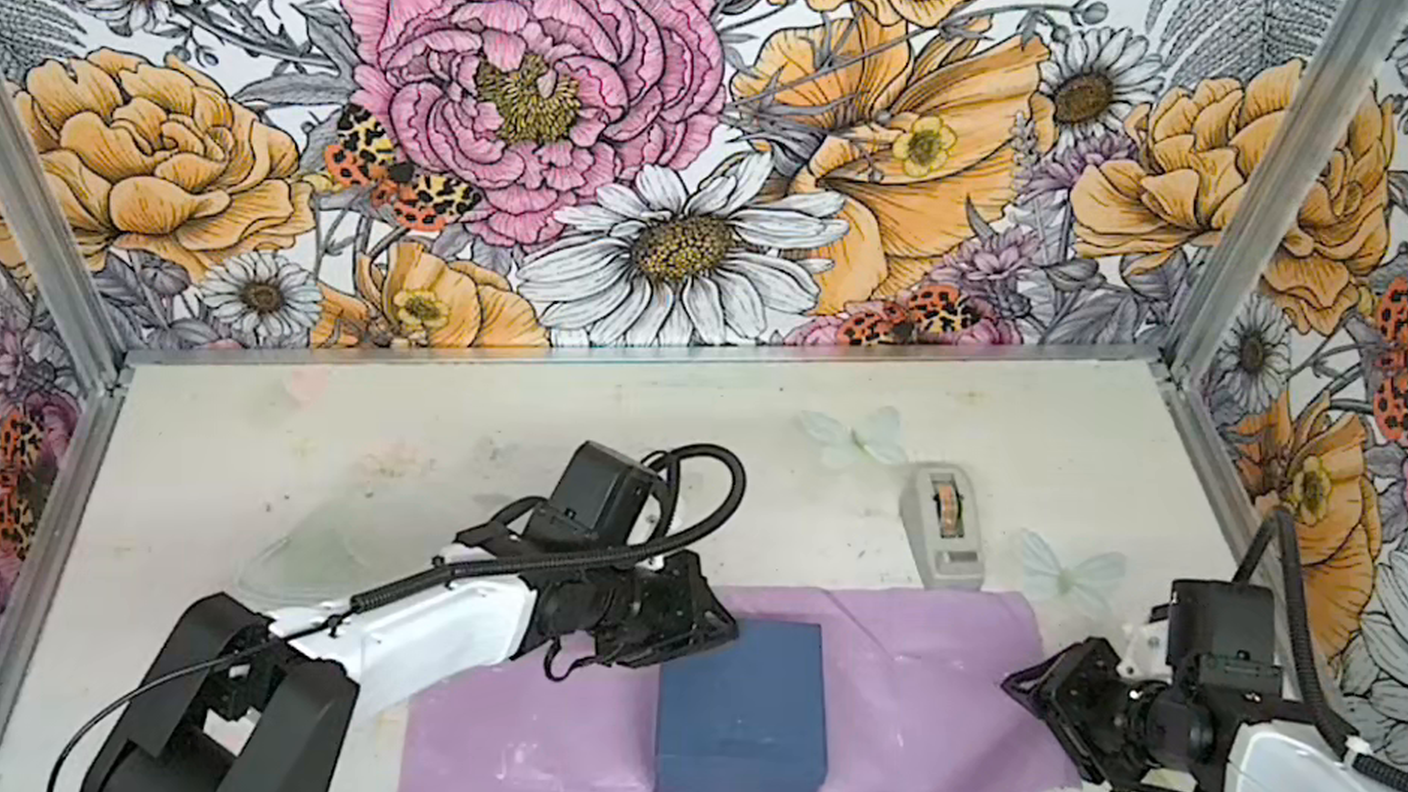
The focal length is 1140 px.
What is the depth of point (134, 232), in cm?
116.6
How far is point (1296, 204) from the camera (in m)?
1.104
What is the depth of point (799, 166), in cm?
110.9
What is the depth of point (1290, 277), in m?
1.116
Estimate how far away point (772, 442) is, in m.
1.175
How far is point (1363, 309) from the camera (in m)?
1.009
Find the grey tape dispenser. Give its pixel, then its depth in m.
(939, 497), 1.061 m
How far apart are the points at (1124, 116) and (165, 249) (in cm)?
96.1
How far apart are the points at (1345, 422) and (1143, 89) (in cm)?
35.6
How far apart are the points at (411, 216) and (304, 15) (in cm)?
22.2
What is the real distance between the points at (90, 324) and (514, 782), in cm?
69.1
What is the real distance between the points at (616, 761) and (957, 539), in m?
0.377
